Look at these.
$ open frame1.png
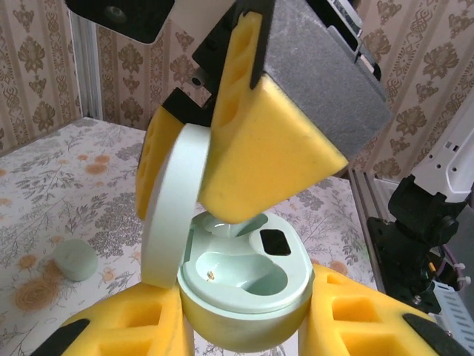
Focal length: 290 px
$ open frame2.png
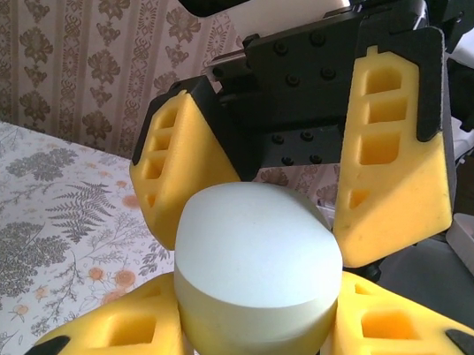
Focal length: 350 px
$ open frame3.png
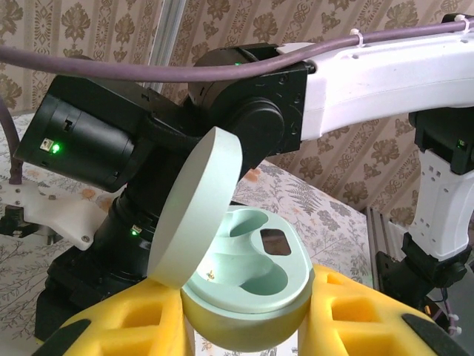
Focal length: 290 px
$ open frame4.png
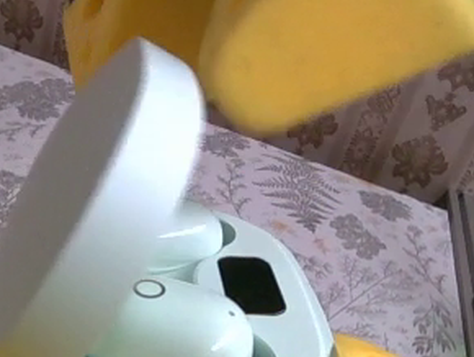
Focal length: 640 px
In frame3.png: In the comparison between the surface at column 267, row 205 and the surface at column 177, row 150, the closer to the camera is the surface at column 177, row 150.
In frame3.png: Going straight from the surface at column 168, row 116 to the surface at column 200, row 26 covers 716 millimeters.
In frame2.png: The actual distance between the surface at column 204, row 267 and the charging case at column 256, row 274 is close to 11 millimeters.
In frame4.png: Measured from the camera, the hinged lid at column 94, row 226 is 58 millimeters away.
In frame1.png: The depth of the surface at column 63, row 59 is 693 millimeters.
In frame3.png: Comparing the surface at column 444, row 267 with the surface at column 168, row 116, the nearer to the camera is the surface at column 168, row 116.
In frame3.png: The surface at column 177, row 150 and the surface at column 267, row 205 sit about 437 millimeters from each other.
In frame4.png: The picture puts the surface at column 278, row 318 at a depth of 86 millimeters.
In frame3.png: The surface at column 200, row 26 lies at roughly 789 millimeters from the camera.
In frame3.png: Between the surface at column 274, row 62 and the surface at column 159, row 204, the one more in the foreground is the surface at column 274, row 62.
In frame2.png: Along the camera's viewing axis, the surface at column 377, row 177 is 89 millimeters out.
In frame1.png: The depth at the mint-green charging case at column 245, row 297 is 68 millimeters.
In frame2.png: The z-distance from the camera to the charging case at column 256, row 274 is 69 millimeters.
